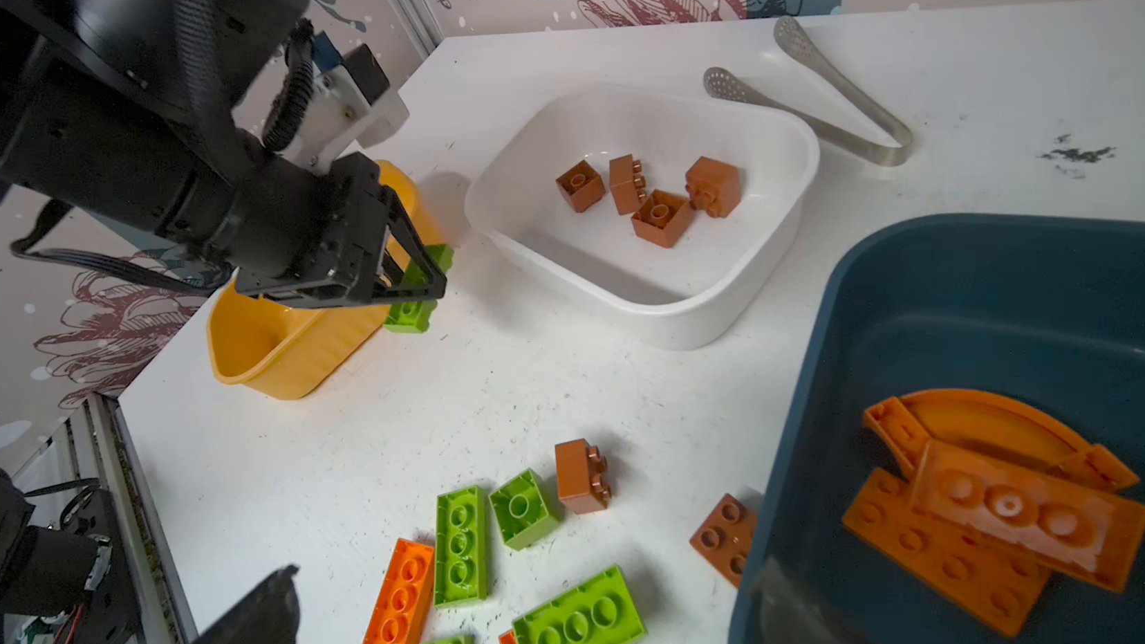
Q: Measure the width of the small green brick at (526, 521) from the image.
A: 32 mm
Q: How far off is the lime green lego at (585, 624) from whoever took this picture?
A: 232 mm
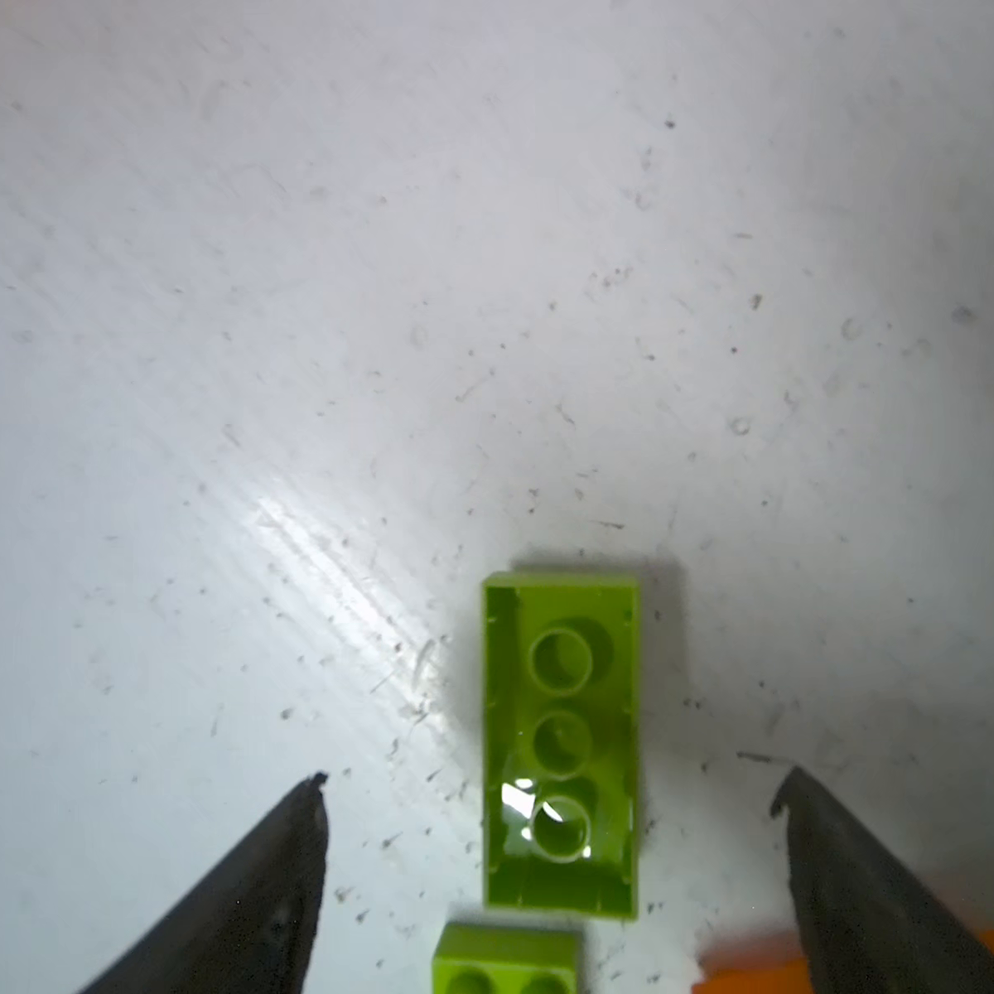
Q: Measure the width of the lime green lego at (558, 619) from the image.
A: 31 mm
Q: How far off is the lime green lego at (558, 619) from whoever took this picture?
A: 114 mm
